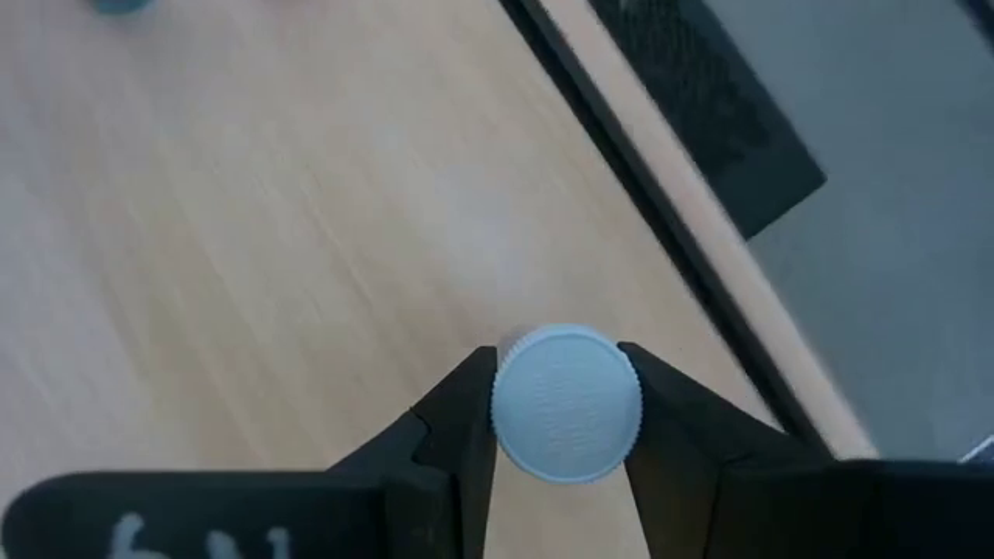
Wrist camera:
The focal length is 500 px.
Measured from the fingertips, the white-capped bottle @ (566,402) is 1.1 inches away.
